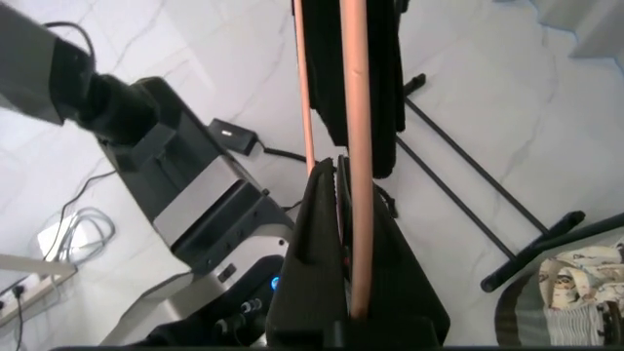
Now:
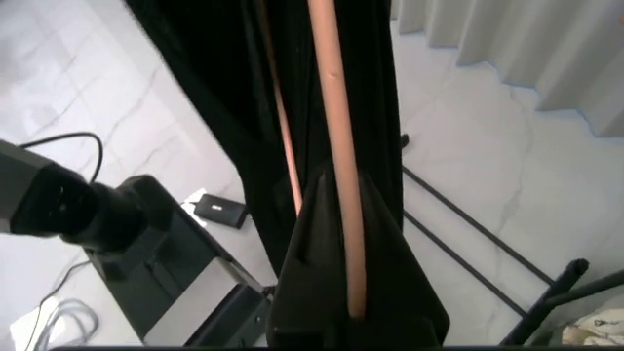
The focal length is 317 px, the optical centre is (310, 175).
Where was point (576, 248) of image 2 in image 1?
[575, 200]
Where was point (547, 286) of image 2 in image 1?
[539, 233]
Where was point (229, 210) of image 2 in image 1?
[239, 136]
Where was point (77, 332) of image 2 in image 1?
[96, 236]
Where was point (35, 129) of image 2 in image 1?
hidden
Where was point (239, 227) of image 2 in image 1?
[247, 154]
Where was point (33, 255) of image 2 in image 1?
[54, 165]
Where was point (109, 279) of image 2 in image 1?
[122, 170]
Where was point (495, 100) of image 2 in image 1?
[525, 45]
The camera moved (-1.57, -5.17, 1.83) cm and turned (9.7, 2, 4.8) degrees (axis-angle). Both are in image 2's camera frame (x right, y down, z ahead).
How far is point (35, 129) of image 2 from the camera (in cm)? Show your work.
Same point in image 1: hidden, so can't triangulate
Depth ≈ 172.5 cm
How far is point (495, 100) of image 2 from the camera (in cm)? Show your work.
Same point in image 1: (525, 45)
Lens distortion: small
Without the rotation = (525, 45) rotated by (-9.7, -2, -4.8) degrees = (489, 91)
Parallax in y = 91 − 100 = -9 px, too small to triangulate
Depth ≈ 136.9 cm
